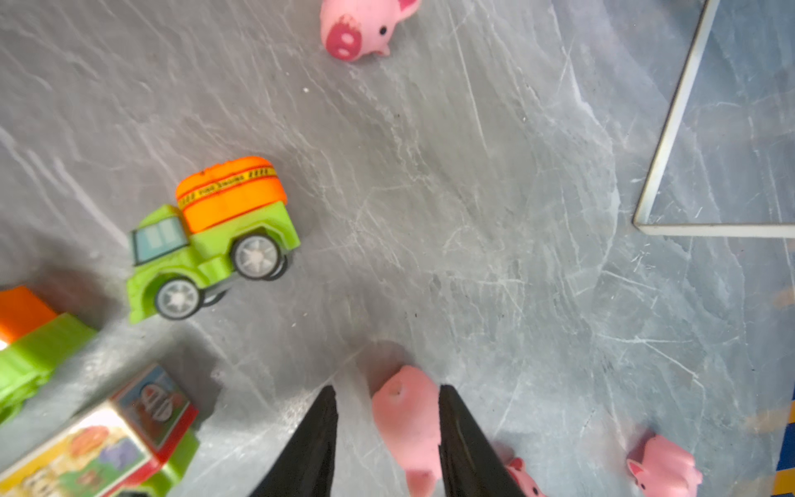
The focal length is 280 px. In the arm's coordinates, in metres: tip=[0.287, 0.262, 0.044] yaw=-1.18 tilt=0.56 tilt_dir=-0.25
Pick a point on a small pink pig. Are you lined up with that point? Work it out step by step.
Small pink pig: pixel (666, 475)
Going straight down, the gripper lands at: (365, 361)
Error right in the image ≈ 0.204 m
Error up in the image ≈ -0.095 m
Image right, in the arm's axes = (cos(yaw), sin(yaw)) = (cos(-1.18), sin(-1.18)) = (0.381, -0.925)
Image up, in the arm's axes = (-sin(yaw), cos(yaw)) = (0.925, 0.381)
Move = error right × image right + error up × image up = 0.204 × (0.381, -0.925) + (-0.095) × (0.925, 0.381) = (-0.010, -0.225) m
Goal = tip + move = (0.287, 0.262) + (-0.010, -0.225) = (0.277, 0.037) m
Length of the move = √((-0.010)² + (-0.225)²) = 0.225 m
Lined up (within 0.02 m)? 0.225 ≥ 0.02, so no
